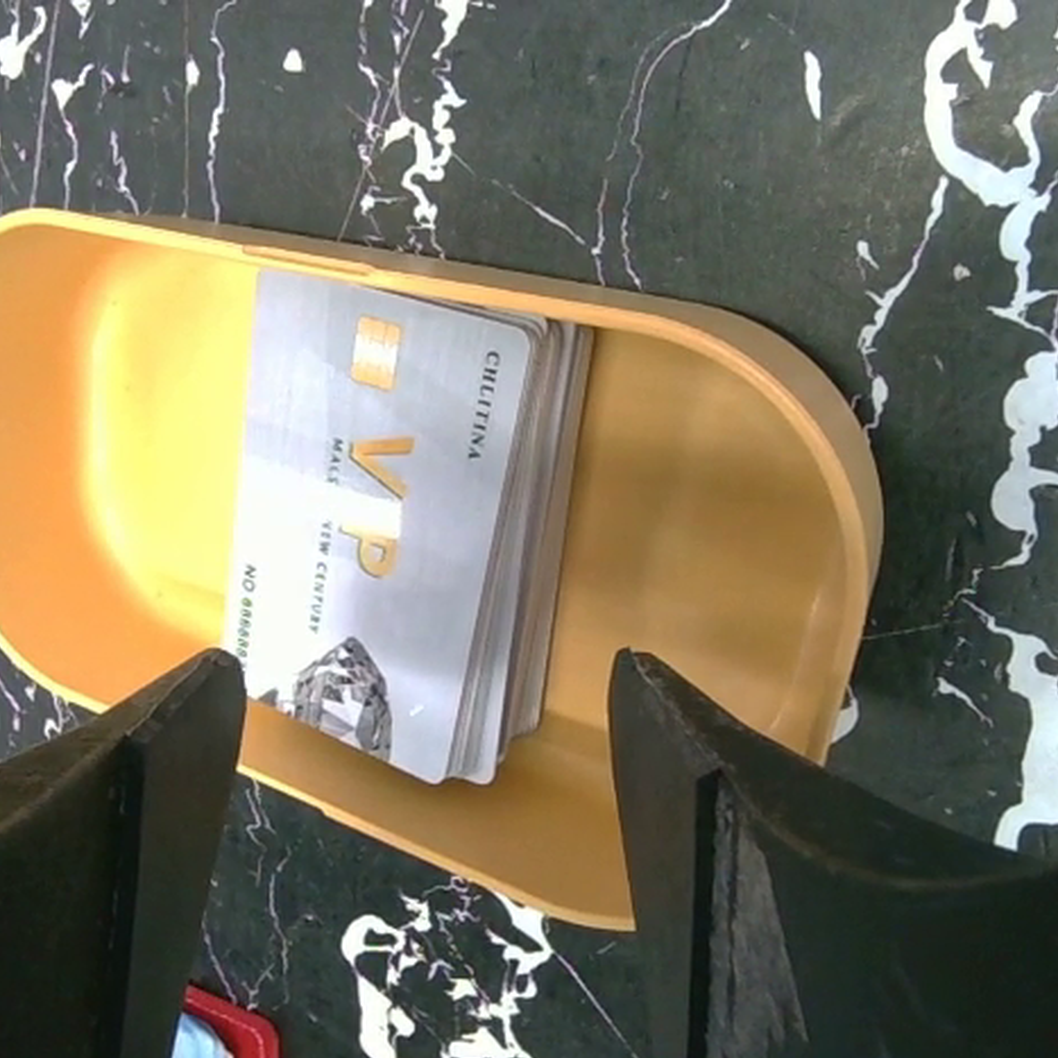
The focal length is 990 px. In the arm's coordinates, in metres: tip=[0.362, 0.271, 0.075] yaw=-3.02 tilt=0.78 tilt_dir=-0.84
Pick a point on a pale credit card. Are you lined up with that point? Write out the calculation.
Pale credit card: pixel (386, 372)
Going straight down, the gripper lands at: (500, 618)
Gap right in the picture ≈ -0.018 m
Gap up in the picture ≈ 0.042 m
Picture right, in the arm's axes = (cos(yaw), sin(yaw)) = (cos(-3.02), sin(-3.02)) = (-0.993, -0.121)
Picture up, in the arm's axes = (-sin(yaw), cos(yaw)) = (0.121, -0.993)
Move = gap right * picture right + gap up * picture up = -0.018 * (-0.993, -0.121) + 0.042 * (0.121, -0.993) = (0.023, -0.040) m
New position = tip + move = (0.362, 0.271) + (0.023, -0.040) = (0.385, 0.231) m
Distance to move = sqrt(0.023^2 + (-0.040)^2) = 0.046 m
Lined up (within 0.02 m)? 0.046 >= 0.02, so no
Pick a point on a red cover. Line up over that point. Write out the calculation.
Red cover: pixel (245, 1031)
Going straight down, the gripper lands at: (500, 618)
Gap right in the picture ≈ -0.096 m
Gap up in the picture ≈ -0.149 m
Picture right, in the arm's axes = (cos(yaw), sin(yaw)) = (cos(-3.02), sin(-3.02)) = (-0.993, -0.121)
Picture up, in the arm's axes = (-sin(yaw), cos(yaw)) = (0.121, -0.993)
Move = gap right * picture right + gap up * picture up = -0.096 * (-0.993, -0.121) + (-0.149) * (0.121, -0.993) = (0.077, 0.160) m
New position = tip + move = (0.362, 0.271) + (0.077, 0.160) = (0.439, 0.431) m
Distance to move = sqrt(0.077^2 + 0.160^2) = 0.178 m
Lined up before moving (within 0.02 m)? 0.178 >= 0.02, so no
